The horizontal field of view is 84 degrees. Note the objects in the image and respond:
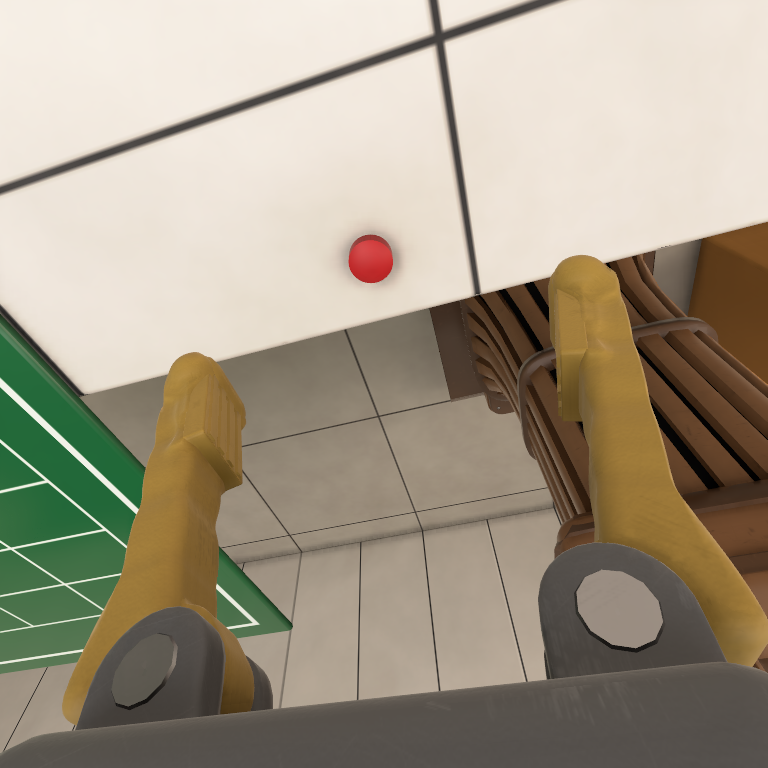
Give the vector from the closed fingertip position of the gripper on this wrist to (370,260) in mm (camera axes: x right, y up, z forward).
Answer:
(-6, 48, 72)

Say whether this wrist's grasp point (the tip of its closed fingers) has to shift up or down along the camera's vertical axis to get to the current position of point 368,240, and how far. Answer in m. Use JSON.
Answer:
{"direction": "up", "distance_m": 0.056}

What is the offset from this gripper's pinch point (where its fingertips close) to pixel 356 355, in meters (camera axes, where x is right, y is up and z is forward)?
(-0.073, 0.064, 1.012)

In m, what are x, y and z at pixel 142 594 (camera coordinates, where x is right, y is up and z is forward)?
(-0.042, -0.036, 0.074)

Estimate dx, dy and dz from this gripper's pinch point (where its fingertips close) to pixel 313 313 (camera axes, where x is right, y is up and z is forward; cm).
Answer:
(-3.8, 2.7, 10.2)

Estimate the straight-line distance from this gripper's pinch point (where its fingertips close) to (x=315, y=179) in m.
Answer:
0.10

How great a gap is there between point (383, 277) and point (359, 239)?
0.071ft

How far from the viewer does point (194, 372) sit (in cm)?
12.6

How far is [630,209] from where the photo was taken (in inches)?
8.12

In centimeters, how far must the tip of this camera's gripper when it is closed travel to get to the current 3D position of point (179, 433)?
6.3

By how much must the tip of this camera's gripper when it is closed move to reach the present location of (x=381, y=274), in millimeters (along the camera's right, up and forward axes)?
(0, 42, 78)

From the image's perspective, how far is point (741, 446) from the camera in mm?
401

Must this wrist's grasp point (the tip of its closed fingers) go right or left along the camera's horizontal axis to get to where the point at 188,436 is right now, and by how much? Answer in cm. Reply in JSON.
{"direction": "left", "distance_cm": 4.7}

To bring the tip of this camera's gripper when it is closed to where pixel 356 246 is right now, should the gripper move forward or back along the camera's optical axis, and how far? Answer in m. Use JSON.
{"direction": "forward", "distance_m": 0.071}

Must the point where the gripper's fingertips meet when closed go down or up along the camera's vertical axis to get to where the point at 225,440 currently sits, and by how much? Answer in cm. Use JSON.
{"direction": "down", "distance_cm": 2.8}

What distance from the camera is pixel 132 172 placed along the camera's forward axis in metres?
0.19

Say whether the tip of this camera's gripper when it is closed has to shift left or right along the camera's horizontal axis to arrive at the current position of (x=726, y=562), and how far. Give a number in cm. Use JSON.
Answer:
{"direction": "right", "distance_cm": 4.4}

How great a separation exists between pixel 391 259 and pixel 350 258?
0.066 ft

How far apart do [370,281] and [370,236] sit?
22 mm

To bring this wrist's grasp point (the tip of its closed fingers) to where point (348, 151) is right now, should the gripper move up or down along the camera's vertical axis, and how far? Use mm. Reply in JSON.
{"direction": "up", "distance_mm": 90}
